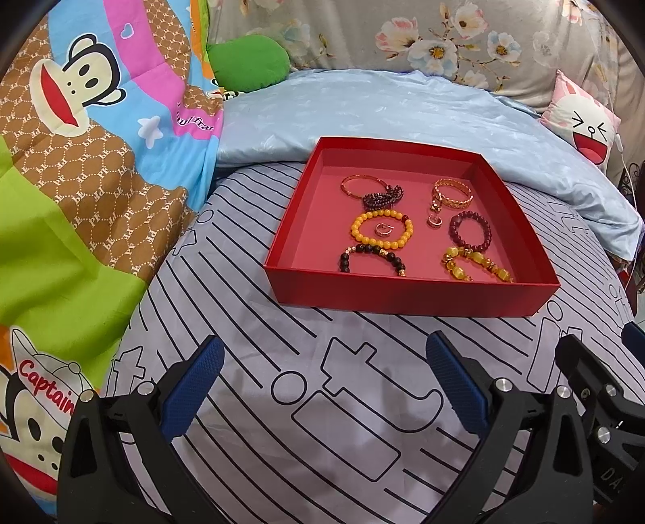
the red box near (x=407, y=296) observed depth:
168 millimetres
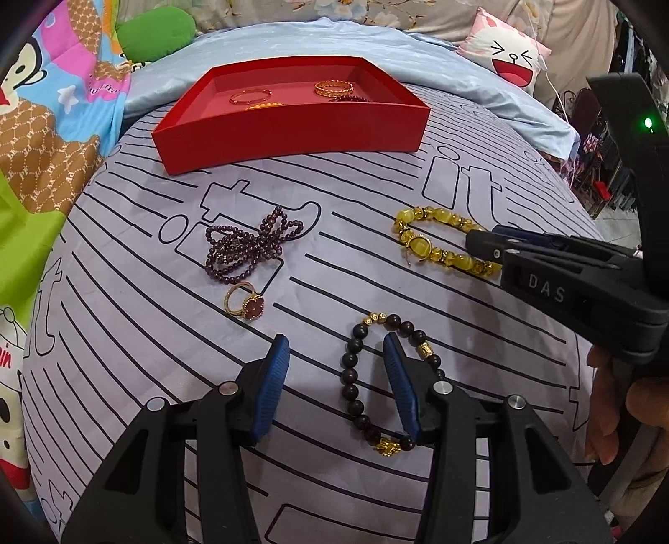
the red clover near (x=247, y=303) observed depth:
131 millimetres
